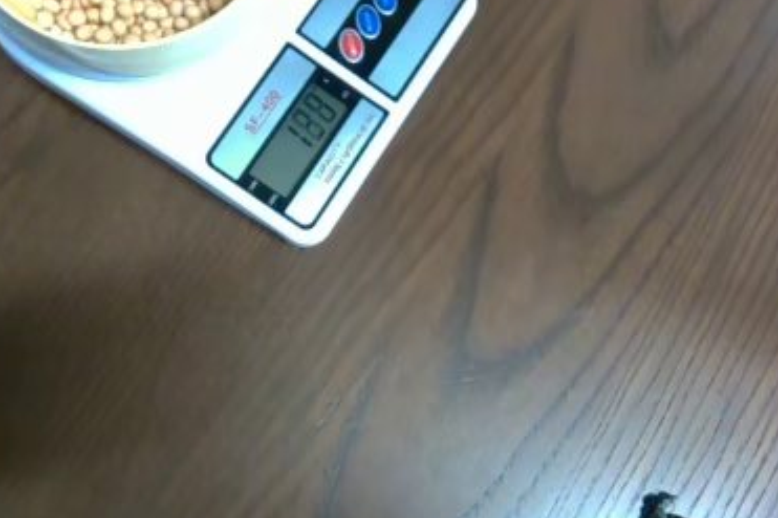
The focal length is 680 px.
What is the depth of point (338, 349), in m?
0.304
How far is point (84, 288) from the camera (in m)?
0.304
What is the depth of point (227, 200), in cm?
29.5
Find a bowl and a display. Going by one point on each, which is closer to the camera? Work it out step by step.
Bowl: at (135, 59), depth ≈ 27.4 cm
Display: at (313, 120), depth ≈ 30.3 cm
Comparison: 27.4 < 30.3
Closer to the camera: bowl
